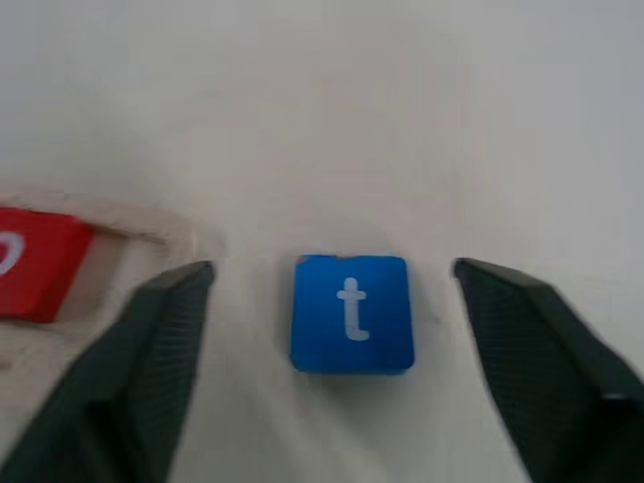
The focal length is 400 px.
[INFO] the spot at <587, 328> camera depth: 6.6 cm.
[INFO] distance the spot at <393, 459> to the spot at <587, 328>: 5.4 cm.
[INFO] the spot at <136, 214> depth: 12.8 cm.
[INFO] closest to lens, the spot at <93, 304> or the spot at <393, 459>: The spot at <393, 459>.
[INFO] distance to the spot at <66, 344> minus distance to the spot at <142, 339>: 4.6 cm.
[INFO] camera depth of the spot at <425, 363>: 10.4 cm.
